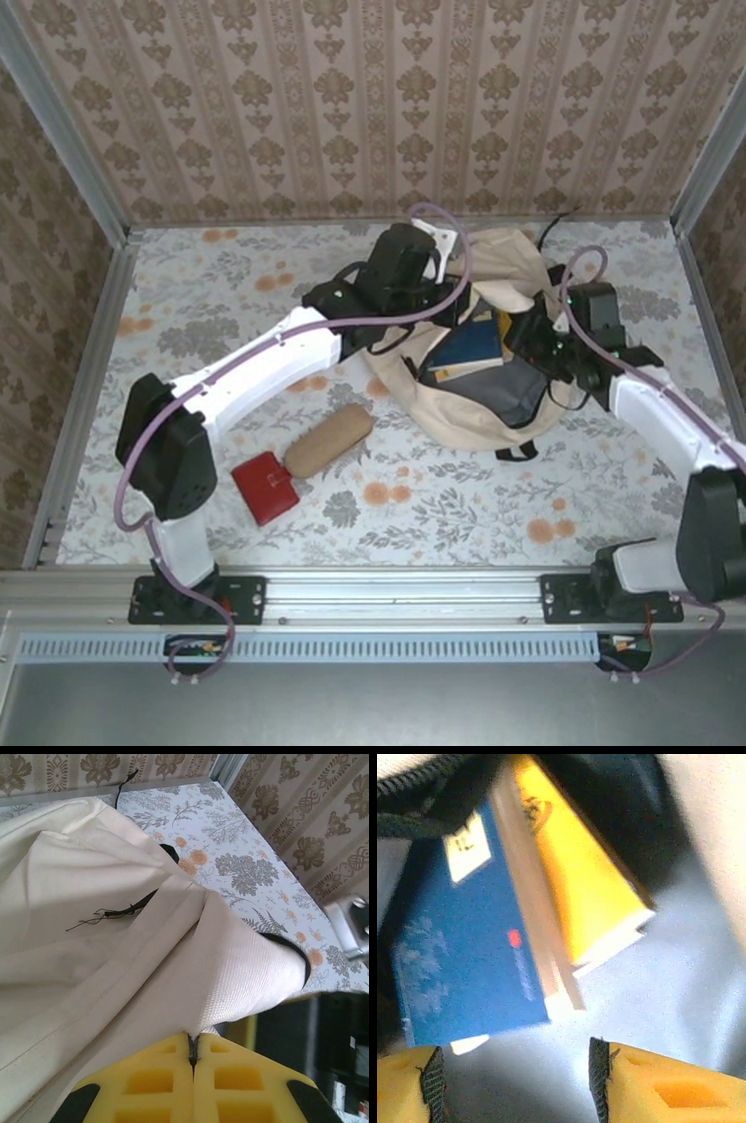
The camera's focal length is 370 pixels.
The side of the gripper that the yellow book located at (x=581, y=885) is on is the right.
Distance from the fingertips to the blue book located at (x=465, y=951): 10 cm.
The yellow book located at (x=581, y=885) lies ahead of the gripper tips, along the gripper axis, by 9 cm.
To line up on the yellow book located at (x=581, y=885), the camera view shows the gripper should go up.
